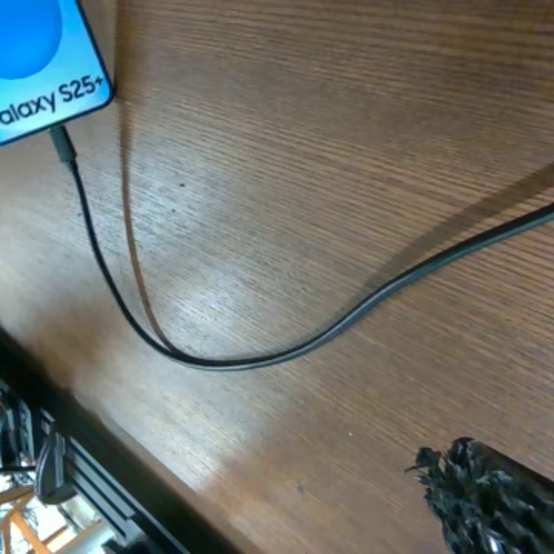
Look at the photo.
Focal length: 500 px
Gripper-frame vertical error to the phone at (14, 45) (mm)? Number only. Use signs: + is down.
-73
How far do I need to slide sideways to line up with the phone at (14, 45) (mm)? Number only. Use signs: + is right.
-99
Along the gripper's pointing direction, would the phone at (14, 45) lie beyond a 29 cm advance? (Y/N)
N.
